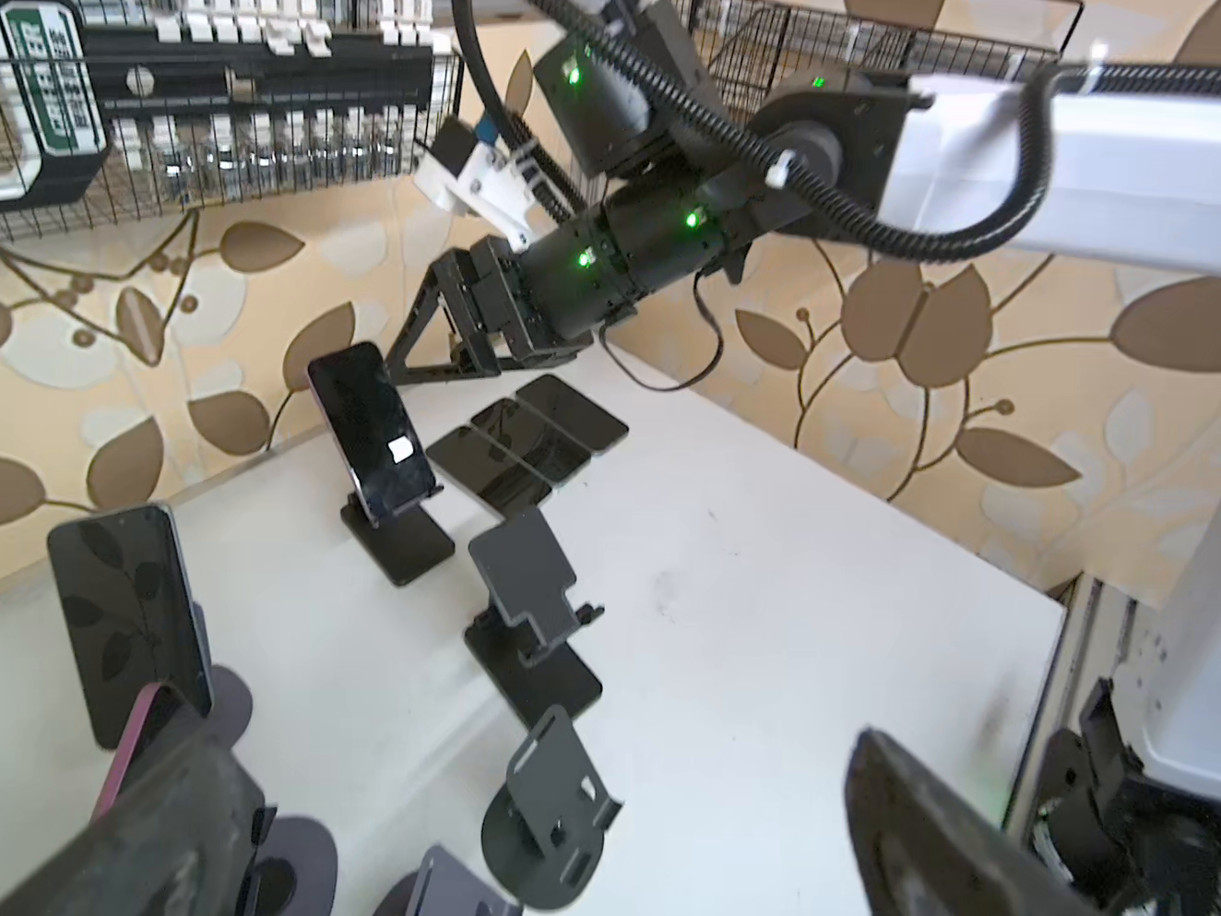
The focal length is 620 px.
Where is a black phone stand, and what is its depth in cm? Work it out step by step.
Location: (530, 575)
Edges: (477, 536), (586, 707)
Size in pixels = √((586 - 477)² + (707 - 536)²) = 203 px
Actual size ≈ 16.8 cm
Depth = focal length × actual size / size in pixels = 620 × 16.8 / 203 = 51.3 cm
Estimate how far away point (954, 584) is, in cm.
63.6
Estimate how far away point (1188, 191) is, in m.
0.23
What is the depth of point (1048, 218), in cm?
24.6
